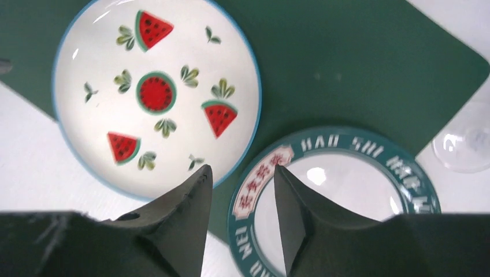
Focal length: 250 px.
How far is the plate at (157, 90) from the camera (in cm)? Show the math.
Real span ~ 20.6 cm
Edges: (53, 99), (260, 99)
Apparent span = 260 - 53 = 207 px
Depth = focal length * real span / apparent span = 250 * 20.6 / 207 = 24.9 cm
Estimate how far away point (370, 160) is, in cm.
23.9
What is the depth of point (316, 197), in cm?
9.6
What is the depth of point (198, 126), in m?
0.250
